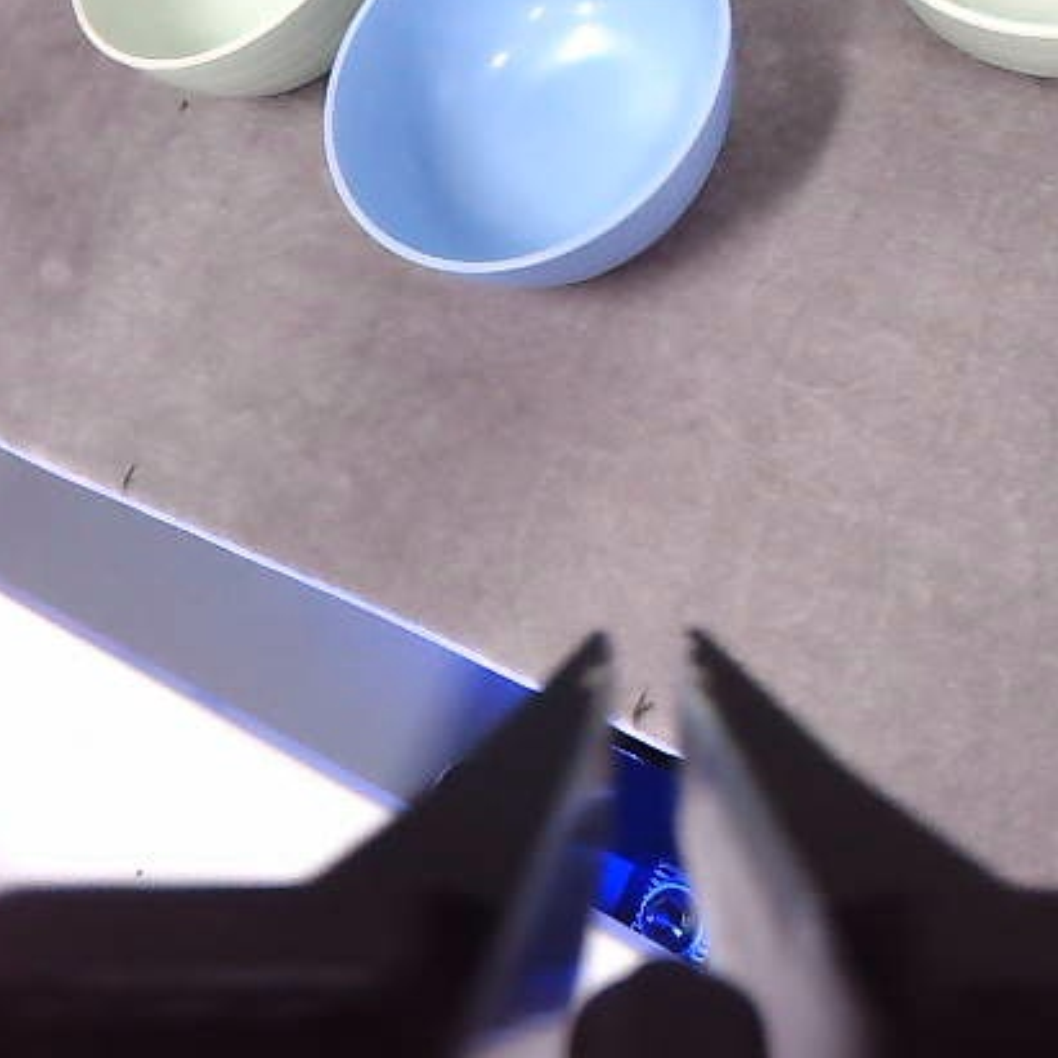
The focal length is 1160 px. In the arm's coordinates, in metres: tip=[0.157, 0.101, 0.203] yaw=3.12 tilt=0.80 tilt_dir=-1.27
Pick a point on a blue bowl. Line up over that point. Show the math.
Blue bowl: pixel (531, 81)
Going straight down, the gripper lands at: (869, 798)
Offset right in the picture ≈ -0.102 m
Offset up in the picture ≈ 0.244 m
Picture right, in the arm's axes = (cos(yaw), sin(yaw)) = (cos(3.12), sin(3.12)) = (-1.000, 0.022)
Picture up, in the arm's axes = (-sin(yaw), cos(yaw)) = (-0.022, -1.000)
Move = offset right × picture right + offset up × picture up = -0.102 × (-1.000, 0.022) + 0.244 × (-0.022, -1.000) = (0.097, -0.246) m
Target = tip + move = (0.157, 0.101) + (0.097, -0.246) = (0.254, -0.145) m
Distance to move = √(0.097² + (-0.246)²) = 0.264 m
Already lined up (within 0.02 m)? 0.264 ≥ 0.02, so no
